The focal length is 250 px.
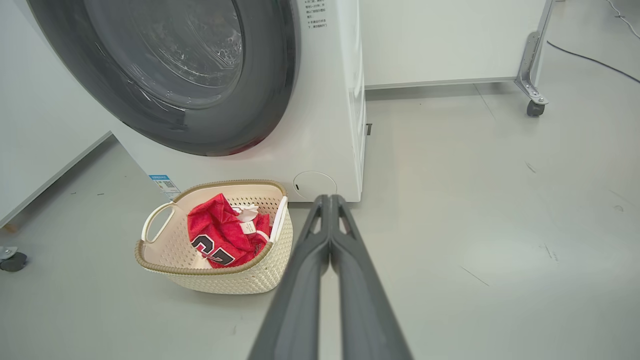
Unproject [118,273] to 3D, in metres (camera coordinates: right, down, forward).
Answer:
(-0.520, 0.202, 0.616)

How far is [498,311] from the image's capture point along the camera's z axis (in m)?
0.420

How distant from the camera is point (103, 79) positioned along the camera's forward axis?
454mm

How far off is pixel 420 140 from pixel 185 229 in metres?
0.744

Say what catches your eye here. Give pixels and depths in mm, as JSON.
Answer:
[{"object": "basket", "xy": [225, 279], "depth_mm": 452}, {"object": "clothes", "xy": [220, 237], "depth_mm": 479}]

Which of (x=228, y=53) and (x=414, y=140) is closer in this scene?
(x=228, y=53)

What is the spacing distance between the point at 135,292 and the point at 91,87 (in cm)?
45.4

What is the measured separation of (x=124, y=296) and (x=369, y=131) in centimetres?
87.5

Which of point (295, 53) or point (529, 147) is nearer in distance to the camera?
point (295, 53)

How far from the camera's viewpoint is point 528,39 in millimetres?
771

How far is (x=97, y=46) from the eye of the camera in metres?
0.433

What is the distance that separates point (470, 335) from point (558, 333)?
0.142 meters

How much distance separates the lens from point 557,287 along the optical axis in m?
0.429

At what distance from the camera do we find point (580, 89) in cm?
88.1

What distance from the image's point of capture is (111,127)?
560mm

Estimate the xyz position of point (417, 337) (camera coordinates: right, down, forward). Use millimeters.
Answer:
(168, 244, 413)

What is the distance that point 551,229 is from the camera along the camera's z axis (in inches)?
20.18

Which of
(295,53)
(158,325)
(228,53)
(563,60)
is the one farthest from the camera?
(563,60)
